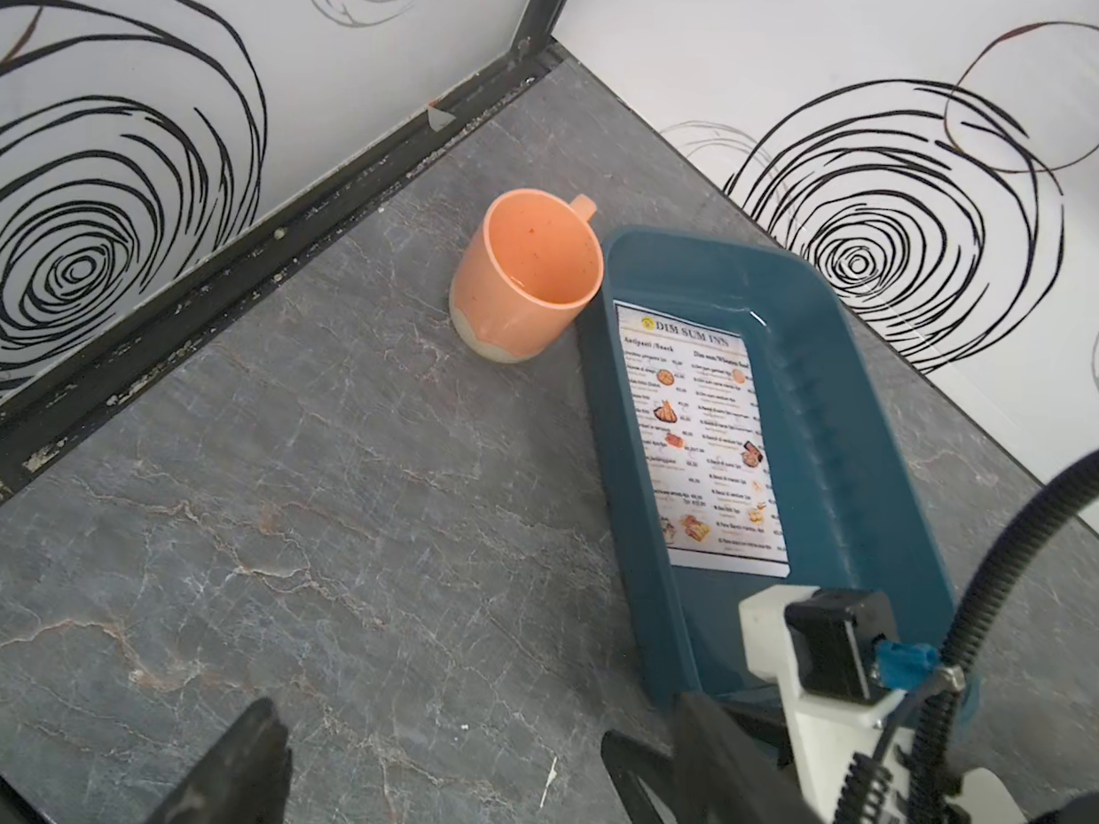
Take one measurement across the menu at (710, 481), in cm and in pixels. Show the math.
Actual size ≈ 20.6 cm
Edges: (679, 318), (727, 571)
Apparent size = √((727 - 679)² + (571 - 318)²) = 258 px
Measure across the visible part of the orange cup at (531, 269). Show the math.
Actual size ≈ 11.6 cm
Edges: (486, 356), (567, 204)
Apparent size = √((567 - 486)² + (356 - 204)²) = 172 px
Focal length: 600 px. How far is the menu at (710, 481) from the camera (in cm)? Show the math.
Depth = focal length · actual size / apparent size = 600 · 20.6 / 258 = 47.9 cm
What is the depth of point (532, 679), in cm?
37.1
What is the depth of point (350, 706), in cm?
33.2
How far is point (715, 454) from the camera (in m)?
0.492
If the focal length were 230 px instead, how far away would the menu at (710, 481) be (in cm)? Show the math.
Depth = focal length · actual size / apparent size = 230 · 20.6 / 258 = 18.4 cm
